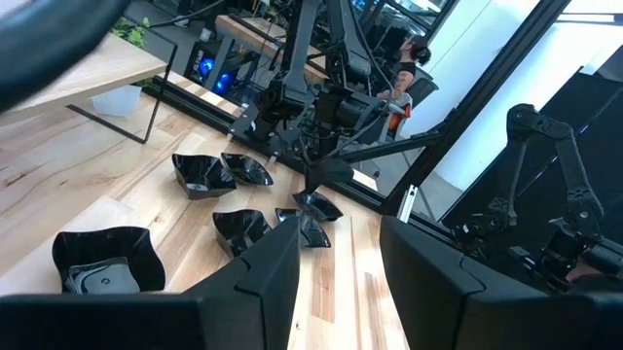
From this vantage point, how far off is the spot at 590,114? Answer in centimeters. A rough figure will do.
207 cm
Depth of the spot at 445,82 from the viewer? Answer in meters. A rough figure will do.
3.62 m
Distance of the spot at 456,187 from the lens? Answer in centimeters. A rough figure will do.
371 cm
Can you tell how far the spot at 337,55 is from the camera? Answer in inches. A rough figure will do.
21 in
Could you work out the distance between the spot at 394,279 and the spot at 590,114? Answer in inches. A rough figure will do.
107 in
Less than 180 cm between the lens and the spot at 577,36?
no
